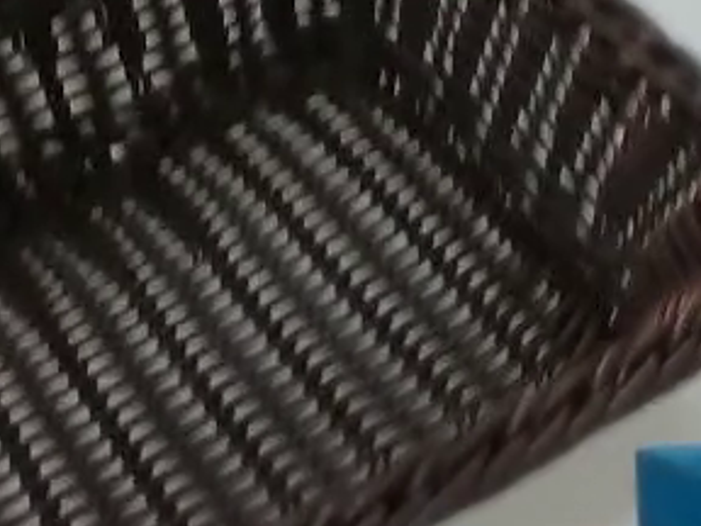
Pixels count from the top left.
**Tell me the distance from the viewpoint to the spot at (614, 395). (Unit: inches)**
15.0

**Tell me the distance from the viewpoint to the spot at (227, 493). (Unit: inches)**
18.8

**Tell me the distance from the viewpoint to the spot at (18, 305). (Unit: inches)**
20.5

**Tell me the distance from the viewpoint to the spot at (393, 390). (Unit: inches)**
20.0

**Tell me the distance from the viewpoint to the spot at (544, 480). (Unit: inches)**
20.3

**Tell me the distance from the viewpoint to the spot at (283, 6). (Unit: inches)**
22.5

